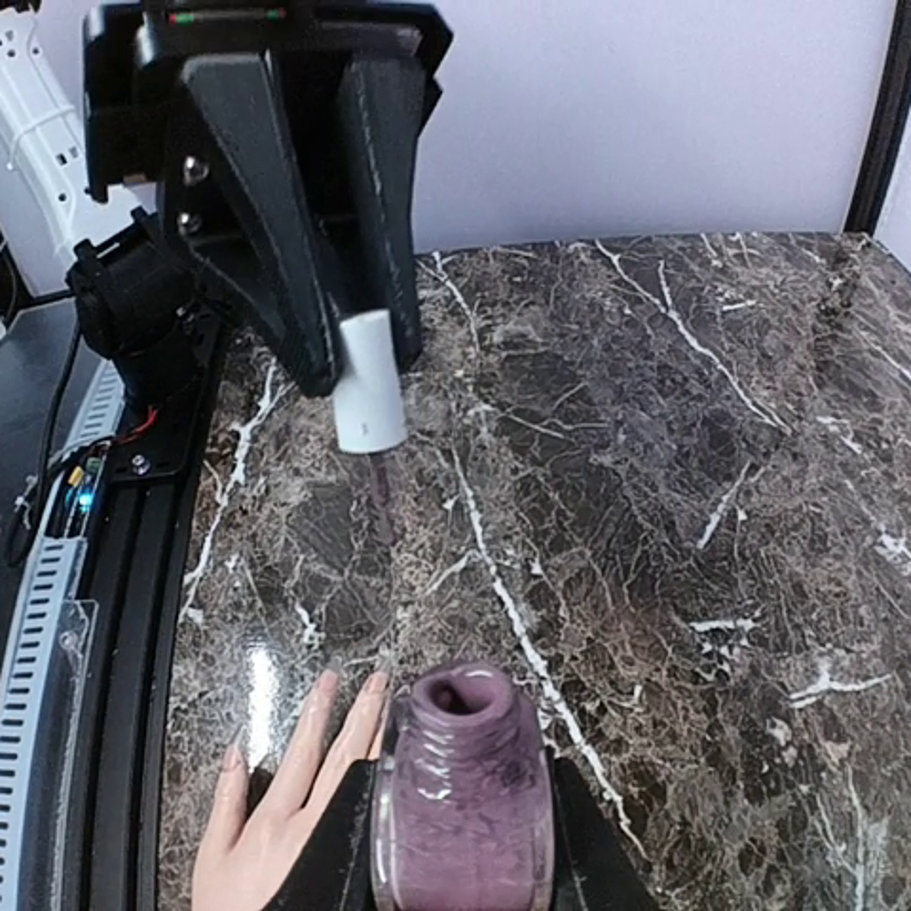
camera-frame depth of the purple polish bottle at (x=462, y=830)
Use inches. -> Maybe 2.5 inches.
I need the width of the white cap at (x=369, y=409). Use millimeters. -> Just about 13 millimeters.
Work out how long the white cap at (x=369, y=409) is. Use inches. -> It's 1.2 inches long.
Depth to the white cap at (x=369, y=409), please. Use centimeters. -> Looks like 14.1 centimeters.
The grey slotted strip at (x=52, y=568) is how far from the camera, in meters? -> Estimated at 0.385 meters.
